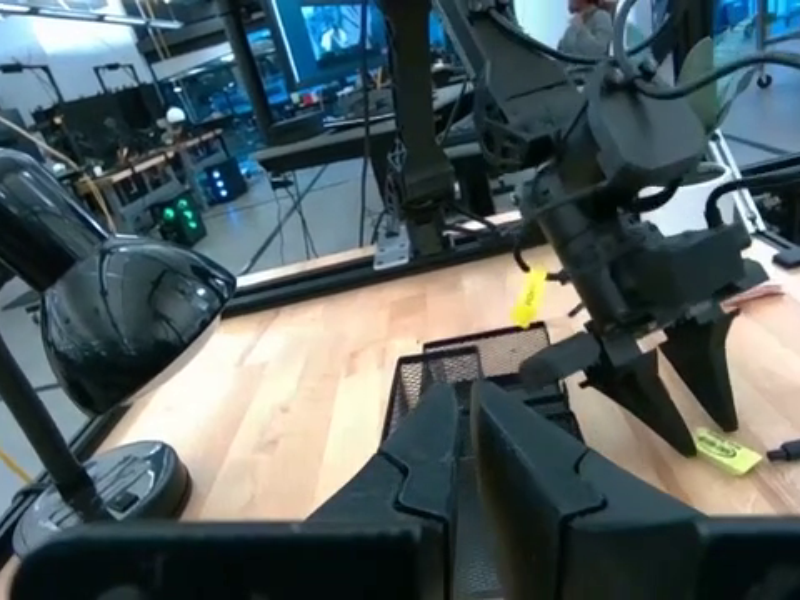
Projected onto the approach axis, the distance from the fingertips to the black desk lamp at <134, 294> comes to 9 in.
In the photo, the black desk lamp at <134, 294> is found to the left of the gripper.
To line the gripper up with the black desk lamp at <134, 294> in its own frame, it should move 7 in to the left and 2 in down.
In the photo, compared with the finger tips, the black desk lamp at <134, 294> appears higher.
